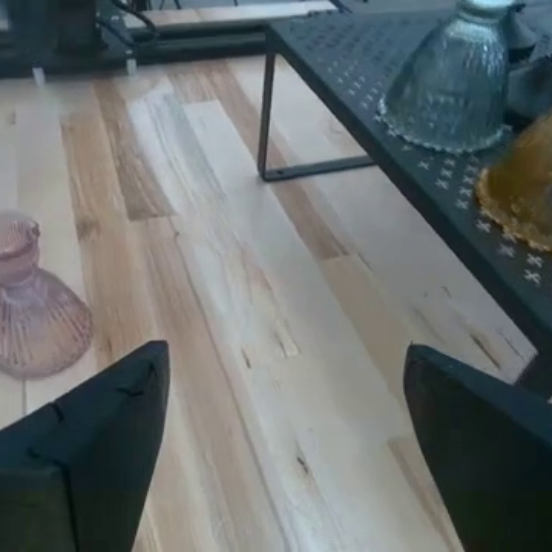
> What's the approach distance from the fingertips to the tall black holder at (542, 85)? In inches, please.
8.4 inches
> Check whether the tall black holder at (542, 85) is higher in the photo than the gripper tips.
yes
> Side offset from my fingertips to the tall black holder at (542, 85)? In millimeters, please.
right by 162 millimeters
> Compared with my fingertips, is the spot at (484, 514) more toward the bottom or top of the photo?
bottom
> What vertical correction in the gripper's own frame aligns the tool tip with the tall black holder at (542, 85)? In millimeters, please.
up by 60 millimeters
